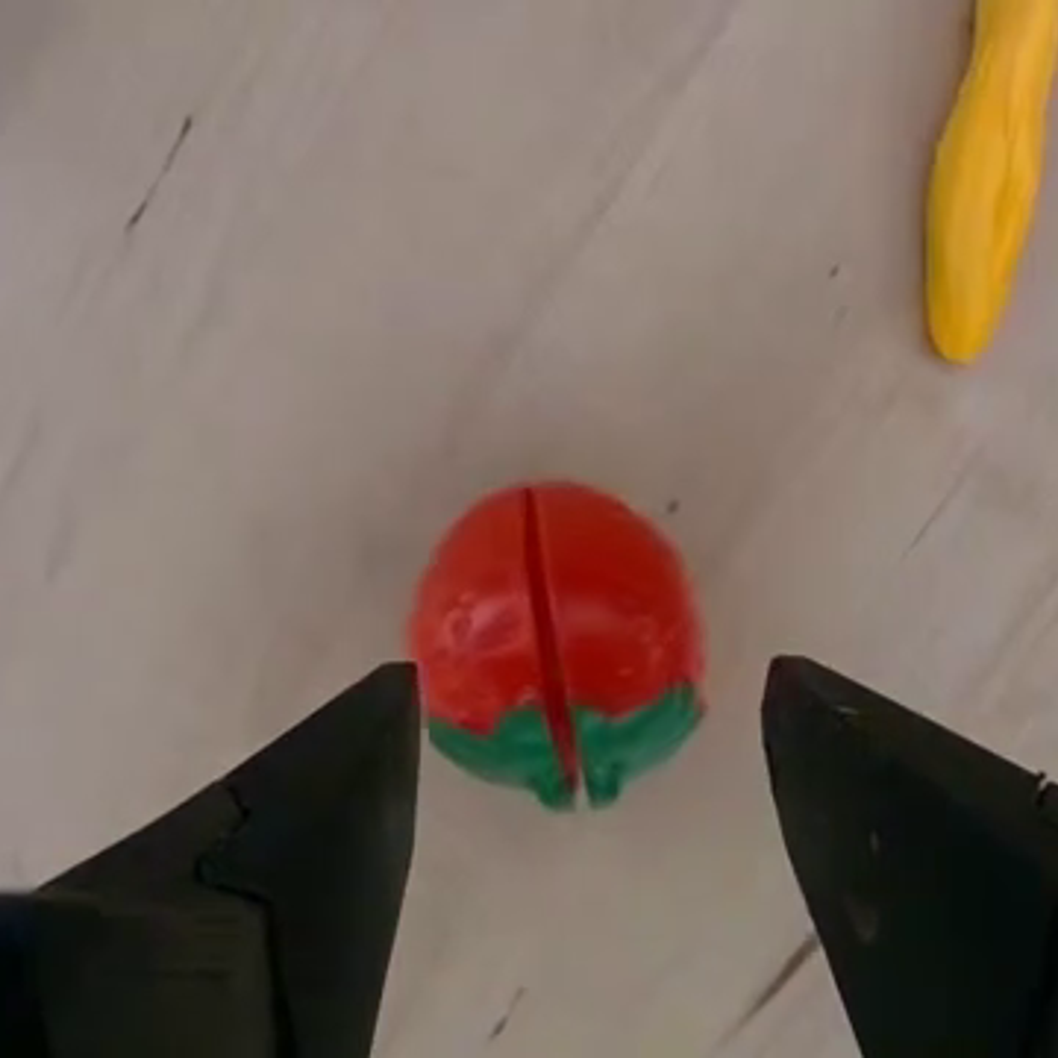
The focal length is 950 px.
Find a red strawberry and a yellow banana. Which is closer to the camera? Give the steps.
Red strawberry: at (559, 642), depth ≈ 11.9 cm
Yellow banana: at (991, 171), depth ≈ 14.5 cm
Compare the depths: 11.9 < 14.5
Answer: red strawberry
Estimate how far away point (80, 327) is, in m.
0.150
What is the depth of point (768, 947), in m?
0.157
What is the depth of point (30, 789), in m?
0.153
